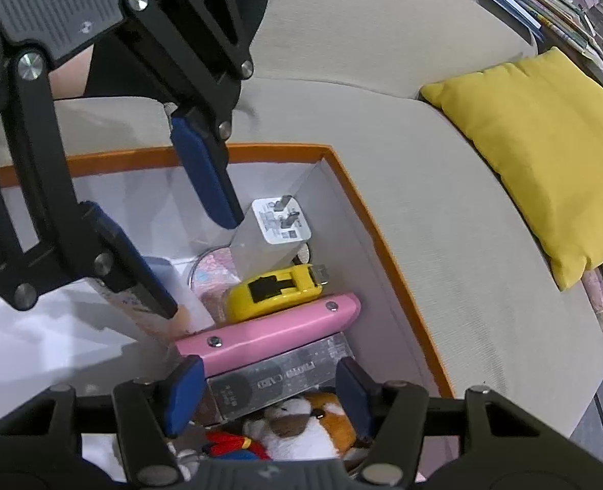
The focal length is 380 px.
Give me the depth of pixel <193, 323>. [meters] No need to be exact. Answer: Around 0.18 meters
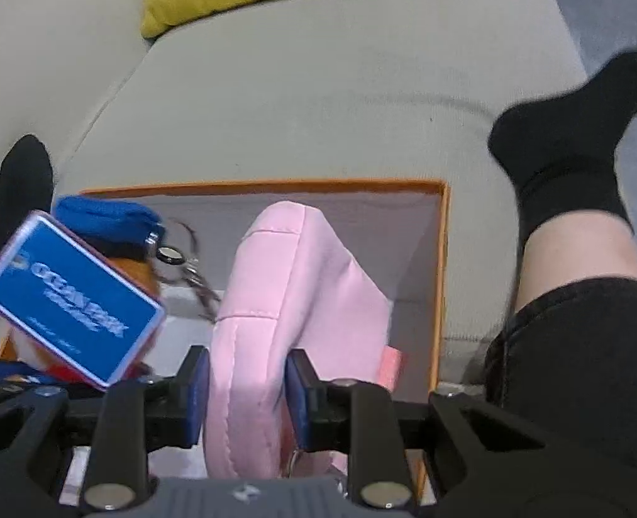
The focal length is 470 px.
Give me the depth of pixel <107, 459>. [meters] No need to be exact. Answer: Around 0.06 meters
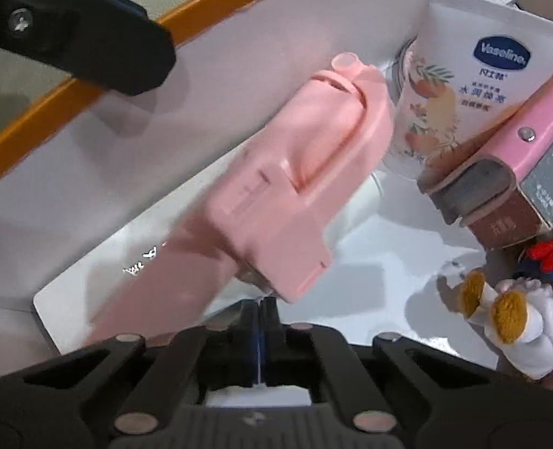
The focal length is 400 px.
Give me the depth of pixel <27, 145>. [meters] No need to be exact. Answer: Around 0.09 meters
